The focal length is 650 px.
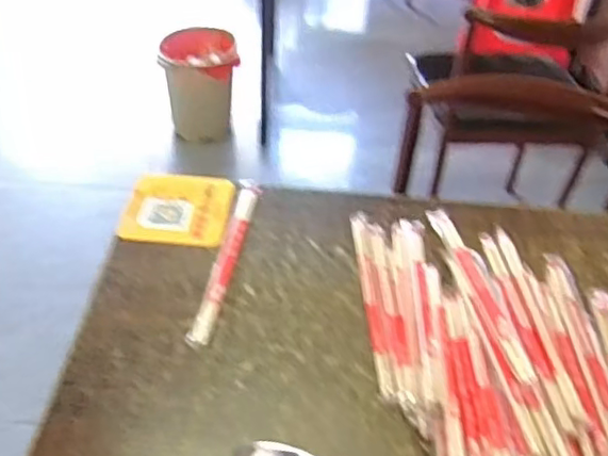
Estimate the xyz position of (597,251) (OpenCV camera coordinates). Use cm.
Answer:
(29.3, 2.4, 64.6)

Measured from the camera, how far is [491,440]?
0.446 meters

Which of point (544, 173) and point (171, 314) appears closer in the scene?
point (171, 314)

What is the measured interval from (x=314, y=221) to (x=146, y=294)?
0.182 meters

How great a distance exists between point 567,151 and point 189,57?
3.831 ft

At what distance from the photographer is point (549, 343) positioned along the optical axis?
506mm

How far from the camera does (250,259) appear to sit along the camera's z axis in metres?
0.607

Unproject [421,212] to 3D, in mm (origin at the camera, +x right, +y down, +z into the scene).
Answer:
(118, -16, 655)

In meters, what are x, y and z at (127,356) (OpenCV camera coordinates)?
(-0.140, 0.102, 0.515)

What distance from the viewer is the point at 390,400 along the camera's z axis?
0.497 m

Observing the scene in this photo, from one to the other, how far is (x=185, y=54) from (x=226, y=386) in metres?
1.700

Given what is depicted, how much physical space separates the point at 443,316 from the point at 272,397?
15.8cm

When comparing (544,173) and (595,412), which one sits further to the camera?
(544,173)

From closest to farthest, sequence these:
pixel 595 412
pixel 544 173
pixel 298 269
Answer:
pixel 595 412
pixel 298 269
pixel 544 173

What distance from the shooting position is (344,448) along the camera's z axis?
0.469 m

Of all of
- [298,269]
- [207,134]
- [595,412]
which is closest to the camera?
[595,412]

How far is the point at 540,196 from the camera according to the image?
1.938 m

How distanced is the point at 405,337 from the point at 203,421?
0.575 feet

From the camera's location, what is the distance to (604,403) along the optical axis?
481mm

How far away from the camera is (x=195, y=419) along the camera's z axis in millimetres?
480

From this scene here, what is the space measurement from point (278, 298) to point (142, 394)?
14.3cm

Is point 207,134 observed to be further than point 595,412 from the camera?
Yes

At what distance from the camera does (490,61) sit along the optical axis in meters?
1.378
